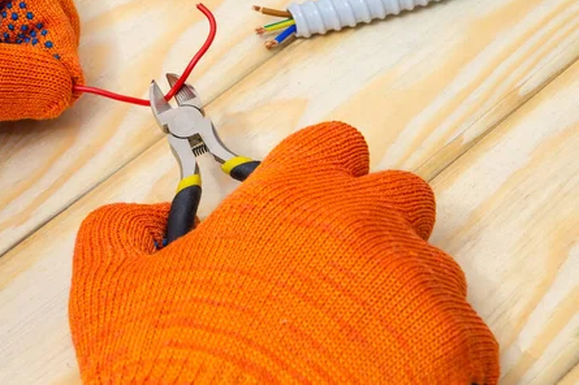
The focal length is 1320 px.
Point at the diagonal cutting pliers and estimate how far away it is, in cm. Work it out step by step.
Position in the image: (189, 148)
Endpoints: (177, 76), (193, 228)
Size in pixels = √((193 - 177)² + (228 - 76)²) = 153 px
Actual size ≈ 7.6 cm
Depth = focal length × actual size / size in pixels = 1320 × 7.6 / 153 = 65.6 cm
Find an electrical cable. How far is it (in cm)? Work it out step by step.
Position in the image: (180, 79)
Endpoints: (77, 91), (215, 37)
Size in pixels = √((215 - 77)² + (91 - 37)²) = 148 px
Actual size ≈ 7.6 cm
Depth = focal length × actual size / size in pixels = 1320 × 7.6 / 148 = 67.8 cm
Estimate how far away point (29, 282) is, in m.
0.66
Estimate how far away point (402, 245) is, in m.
0.57
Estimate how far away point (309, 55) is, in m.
0.72
